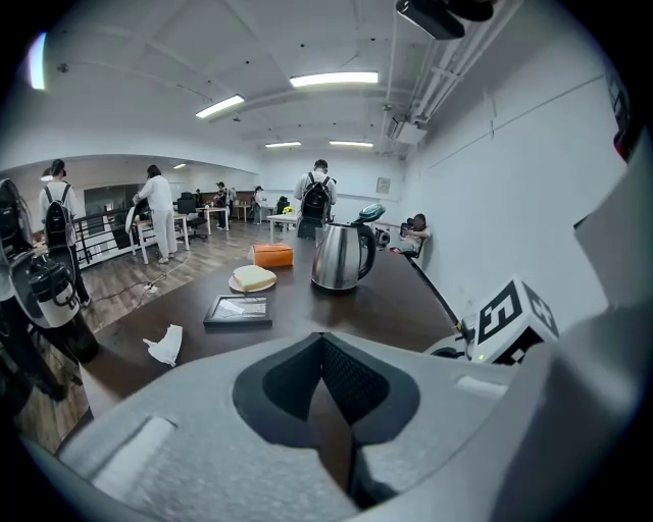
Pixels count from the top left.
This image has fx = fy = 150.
camera depth of the surface at column 317, row 360 ... 9 cm
the surface at column 299, row 389 vs the surface at column 249, row 308 farther ... the surface at column 249, row 308
the surface at column 249, row 308 to the surface at column 263, row 329 straight line ... 9 cm
depth reading for the surface at column 272, row 382 ... 6 cm
the surface at column 300, row 358 observed depth ... 8 cm
the surface at column 272, row 382 to the surface at column 317, row 360 dist ... 4 cm
camera-to-surface at column 263, row 329 distance ... 32 cm
camera-to-surface at column 229, row 256 distance ... 242 cm
